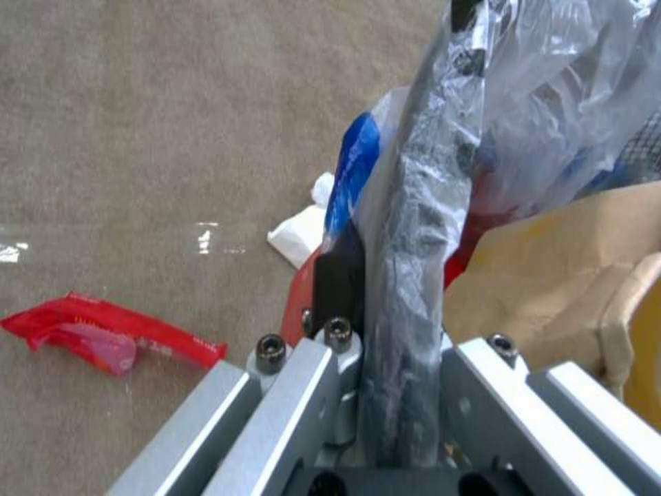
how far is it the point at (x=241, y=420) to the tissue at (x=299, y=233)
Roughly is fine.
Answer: 46cm
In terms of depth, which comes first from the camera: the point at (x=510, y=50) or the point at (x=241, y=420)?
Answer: The point at (x=241, y=420)
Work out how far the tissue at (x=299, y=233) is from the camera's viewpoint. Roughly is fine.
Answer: 54cm
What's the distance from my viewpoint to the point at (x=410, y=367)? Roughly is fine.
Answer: 9cm
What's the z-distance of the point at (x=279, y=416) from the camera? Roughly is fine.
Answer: 7cm
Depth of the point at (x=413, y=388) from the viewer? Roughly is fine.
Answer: 9cm
